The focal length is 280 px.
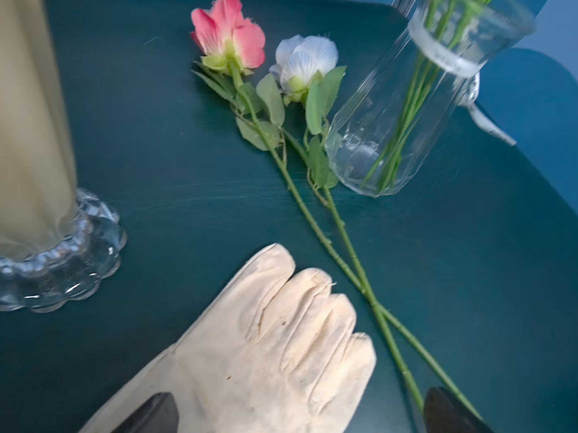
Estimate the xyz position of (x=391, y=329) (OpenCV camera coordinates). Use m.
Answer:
(0.095, 0.098, 0.244)

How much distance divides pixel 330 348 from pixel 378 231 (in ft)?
0.43

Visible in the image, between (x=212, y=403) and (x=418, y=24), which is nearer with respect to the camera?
(x=212, y=403)

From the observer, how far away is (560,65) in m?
0.48

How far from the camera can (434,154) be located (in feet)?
1.29

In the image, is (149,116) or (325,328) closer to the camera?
(325,328)

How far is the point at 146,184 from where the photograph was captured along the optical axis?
243mm

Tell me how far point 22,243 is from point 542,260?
0.53m

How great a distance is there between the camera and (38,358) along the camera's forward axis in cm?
16.9

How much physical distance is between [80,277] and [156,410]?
0.14m

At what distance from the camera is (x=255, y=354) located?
0.20m

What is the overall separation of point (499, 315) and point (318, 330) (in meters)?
0.22

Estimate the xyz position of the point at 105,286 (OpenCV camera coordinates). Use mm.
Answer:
(-128, 46, 197)

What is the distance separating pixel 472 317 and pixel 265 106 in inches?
12.03

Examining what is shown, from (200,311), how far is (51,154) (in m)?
0.13

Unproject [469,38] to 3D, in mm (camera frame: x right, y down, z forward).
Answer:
(127, -116, 195)

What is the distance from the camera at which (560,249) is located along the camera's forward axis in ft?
1.26

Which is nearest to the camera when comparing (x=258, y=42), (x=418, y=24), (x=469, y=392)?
(x=418, y=24)

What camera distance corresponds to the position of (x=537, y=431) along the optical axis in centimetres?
23.7

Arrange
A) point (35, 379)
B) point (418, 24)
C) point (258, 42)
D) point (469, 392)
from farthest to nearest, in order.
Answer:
1. point (258, 42)
2. point (469, 392)
3. point (418, 24)
4. point (35, 379)

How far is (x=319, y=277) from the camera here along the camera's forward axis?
0.24m

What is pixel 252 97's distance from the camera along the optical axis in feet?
1.06

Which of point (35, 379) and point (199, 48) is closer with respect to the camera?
point (35, 379)
